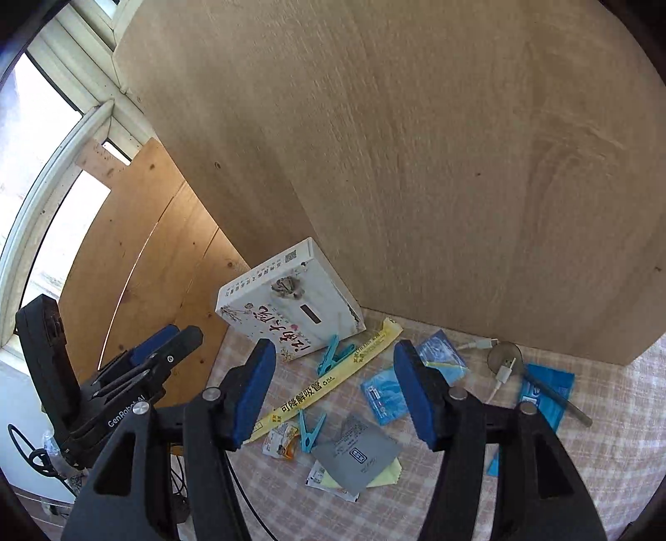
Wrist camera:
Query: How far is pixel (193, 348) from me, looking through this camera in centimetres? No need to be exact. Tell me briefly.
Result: I'd say 18 centimeters.
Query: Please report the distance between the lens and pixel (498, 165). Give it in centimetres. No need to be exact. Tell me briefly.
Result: Approximately 10 centimeters.
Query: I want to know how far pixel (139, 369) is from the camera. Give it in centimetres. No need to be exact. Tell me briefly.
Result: Around 13 centimeters.
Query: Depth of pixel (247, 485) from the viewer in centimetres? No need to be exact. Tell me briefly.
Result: I'd say 25 centimeters.
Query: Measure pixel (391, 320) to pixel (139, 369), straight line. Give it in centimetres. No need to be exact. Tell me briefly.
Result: Around 25 centimeters.
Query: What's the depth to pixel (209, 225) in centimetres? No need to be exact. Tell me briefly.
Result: The camera is 36 centimeters from pixel (209, 225).
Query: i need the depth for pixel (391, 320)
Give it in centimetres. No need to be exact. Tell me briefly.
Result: I'd estimate 28 centimeters.
